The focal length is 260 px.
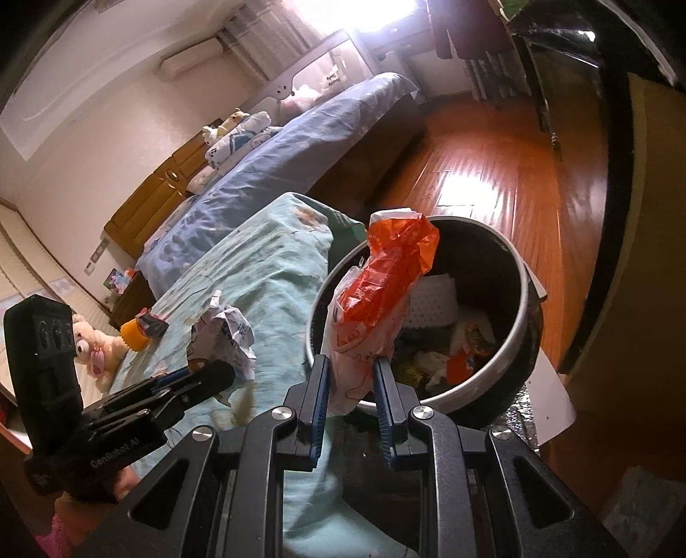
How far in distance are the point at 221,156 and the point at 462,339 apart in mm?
1988

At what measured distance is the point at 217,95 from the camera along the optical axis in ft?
7.28

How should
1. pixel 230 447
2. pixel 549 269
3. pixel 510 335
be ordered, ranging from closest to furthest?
pixel 230 447
pixel 510 335
pixel 549 269

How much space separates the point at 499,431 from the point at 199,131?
131.25 inches

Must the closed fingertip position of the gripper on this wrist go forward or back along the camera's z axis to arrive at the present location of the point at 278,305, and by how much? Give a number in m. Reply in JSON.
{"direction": "forward", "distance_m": 0.118}

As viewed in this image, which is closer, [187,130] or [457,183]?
[457,183]

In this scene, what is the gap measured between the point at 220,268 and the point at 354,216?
866 mm

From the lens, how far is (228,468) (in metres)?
0.06

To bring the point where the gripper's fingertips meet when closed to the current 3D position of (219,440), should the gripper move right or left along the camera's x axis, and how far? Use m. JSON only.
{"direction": "left", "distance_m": 0.042}

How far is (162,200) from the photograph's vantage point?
6.667 feet

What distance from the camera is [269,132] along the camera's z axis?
5.366ft

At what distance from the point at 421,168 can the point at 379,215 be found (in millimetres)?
1331

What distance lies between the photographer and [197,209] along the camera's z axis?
0.71 meters

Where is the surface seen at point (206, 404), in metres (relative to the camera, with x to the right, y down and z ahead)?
(-0.132, 0.102, 0.205)

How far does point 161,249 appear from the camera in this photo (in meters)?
0.69

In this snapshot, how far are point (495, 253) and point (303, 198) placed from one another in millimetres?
362

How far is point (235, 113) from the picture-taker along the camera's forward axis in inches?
60.98

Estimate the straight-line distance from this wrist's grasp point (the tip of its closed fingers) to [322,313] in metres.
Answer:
0.14

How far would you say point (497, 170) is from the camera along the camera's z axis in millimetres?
950

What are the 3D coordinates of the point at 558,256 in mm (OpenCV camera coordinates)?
(604, -110, 579)

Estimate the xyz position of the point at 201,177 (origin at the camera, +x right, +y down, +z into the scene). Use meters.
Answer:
(-1.480, -1.178, 2.175)

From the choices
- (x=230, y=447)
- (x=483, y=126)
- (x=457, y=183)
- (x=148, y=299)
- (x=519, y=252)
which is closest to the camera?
(x=230, y=447)

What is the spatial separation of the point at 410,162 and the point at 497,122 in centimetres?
69.2

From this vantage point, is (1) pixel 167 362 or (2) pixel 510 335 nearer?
(2) pixel 510 335

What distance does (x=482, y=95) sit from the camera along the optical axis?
1.50m

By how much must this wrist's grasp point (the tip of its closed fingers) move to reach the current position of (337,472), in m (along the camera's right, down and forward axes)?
(-0.009, 0.093, 0.033)

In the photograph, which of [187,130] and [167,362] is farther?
[187,130]
